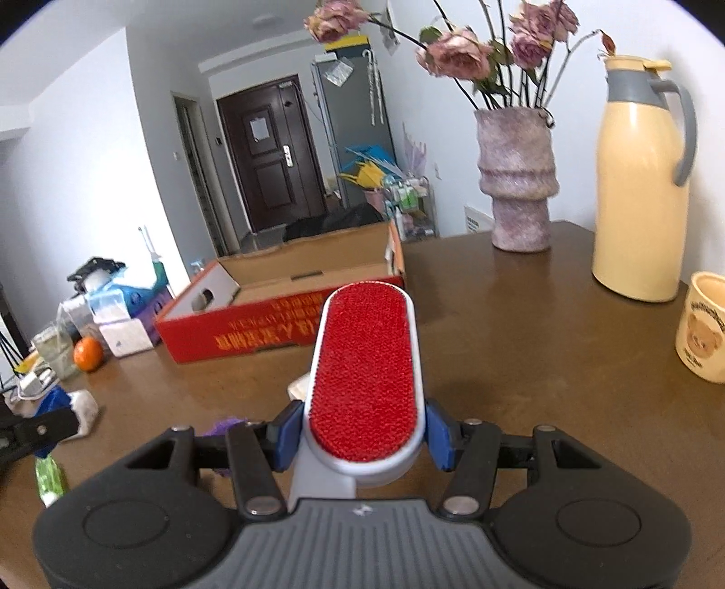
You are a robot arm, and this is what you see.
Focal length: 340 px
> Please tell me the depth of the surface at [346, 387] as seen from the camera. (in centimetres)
13.8 cm.
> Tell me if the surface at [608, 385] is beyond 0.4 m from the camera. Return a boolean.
False
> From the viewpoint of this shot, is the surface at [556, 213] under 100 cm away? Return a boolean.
True
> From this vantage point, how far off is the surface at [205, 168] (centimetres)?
344.1 cm.
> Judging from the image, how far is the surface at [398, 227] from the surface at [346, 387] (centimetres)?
201.8 cm.
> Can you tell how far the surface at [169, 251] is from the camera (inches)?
98.5 in.
